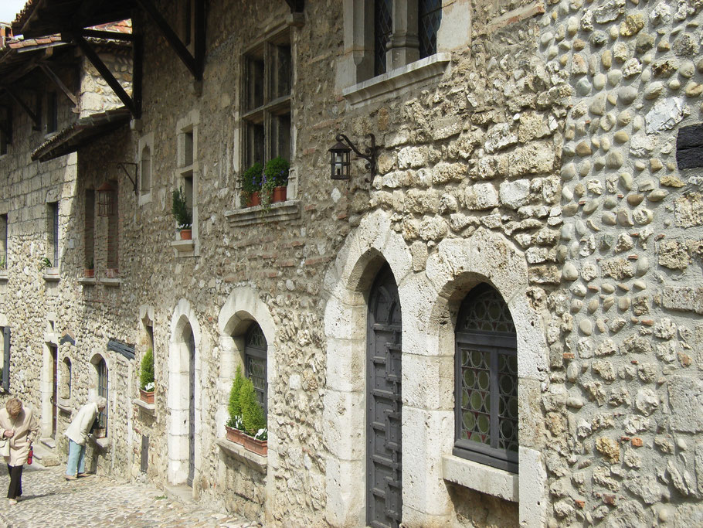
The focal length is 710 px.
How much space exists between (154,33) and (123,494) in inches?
241

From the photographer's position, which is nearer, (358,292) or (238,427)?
(358,292)

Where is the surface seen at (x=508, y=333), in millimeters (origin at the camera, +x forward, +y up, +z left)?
(4238, -413, -934)

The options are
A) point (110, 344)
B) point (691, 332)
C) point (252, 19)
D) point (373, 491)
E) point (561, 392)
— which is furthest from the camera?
point (110, 344)

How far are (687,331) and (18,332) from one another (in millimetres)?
15489

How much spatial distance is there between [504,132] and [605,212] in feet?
2.75

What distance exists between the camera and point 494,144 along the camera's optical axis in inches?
162

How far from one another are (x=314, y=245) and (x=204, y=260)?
2465 millimetres

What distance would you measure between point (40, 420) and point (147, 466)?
588 centimetres

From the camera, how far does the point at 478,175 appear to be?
4230mm

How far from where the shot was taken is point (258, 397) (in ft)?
23.3

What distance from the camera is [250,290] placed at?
22.3ft

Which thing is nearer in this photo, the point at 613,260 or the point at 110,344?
the point at 613,260

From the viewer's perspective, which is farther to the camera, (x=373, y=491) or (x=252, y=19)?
(x=252, y=19)

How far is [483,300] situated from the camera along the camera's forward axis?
446 cm

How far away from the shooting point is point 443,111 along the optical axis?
4.51 meters

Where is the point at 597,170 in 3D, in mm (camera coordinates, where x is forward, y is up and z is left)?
(3543, 464, -1222)

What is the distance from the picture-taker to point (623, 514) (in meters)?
3.35

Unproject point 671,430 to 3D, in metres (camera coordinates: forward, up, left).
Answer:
(3.18, -0.74, -1.43)

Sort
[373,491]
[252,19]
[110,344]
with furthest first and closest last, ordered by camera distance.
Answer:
[110,344] → [252,19] → [373,491]

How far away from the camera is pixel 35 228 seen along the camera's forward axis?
1477cm

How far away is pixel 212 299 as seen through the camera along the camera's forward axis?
303 inches

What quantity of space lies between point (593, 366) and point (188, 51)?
20.5 ft
